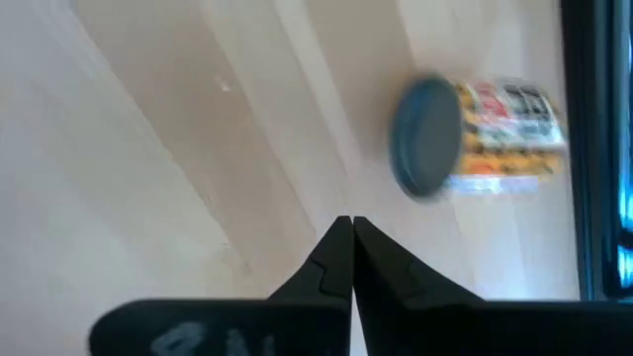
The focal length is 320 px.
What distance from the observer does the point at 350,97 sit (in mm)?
178

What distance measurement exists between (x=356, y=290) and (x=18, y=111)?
0.530ft

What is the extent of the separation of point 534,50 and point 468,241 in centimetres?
13.8

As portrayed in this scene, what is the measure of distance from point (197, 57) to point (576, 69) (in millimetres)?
234

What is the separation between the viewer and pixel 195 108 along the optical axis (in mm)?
158

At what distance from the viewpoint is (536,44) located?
199 mm

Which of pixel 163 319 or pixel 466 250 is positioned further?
pixel 466 250

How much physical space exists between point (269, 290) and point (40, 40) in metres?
0.174

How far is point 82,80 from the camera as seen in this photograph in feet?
0.464

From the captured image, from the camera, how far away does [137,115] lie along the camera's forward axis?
0.500ft

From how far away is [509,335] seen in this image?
3.4 cm

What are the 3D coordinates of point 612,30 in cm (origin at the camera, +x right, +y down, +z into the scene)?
(17.8, -8.8, 19.1)

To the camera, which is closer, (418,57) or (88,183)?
(88,183)

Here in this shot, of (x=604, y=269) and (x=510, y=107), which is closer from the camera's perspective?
(x=510, y=107)

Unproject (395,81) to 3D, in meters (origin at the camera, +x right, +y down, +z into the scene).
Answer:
(0.046, -0.054, 0.182)

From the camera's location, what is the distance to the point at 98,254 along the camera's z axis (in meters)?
0.170

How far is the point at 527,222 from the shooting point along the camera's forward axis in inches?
10.11

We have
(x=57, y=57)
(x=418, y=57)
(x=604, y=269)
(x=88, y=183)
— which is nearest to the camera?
(x=57, y=57)

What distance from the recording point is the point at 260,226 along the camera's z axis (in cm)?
19.1

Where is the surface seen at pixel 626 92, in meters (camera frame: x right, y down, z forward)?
(0.204, -0.055, 0.208)

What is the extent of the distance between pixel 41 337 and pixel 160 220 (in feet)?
0.316

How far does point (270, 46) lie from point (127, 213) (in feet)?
0.372

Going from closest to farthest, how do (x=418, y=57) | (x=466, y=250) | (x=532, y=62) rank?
(x=418, y=57)
(x=532, y=62)
(x=466, y=250)
